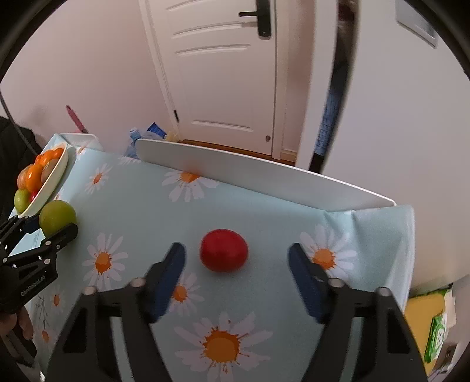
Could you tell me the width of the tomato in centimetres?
3.3cm
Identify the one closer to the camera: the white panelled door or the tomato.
the tomato
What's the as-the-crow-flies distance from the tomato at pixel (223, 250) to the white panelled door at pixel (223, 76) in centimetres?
106.5cm
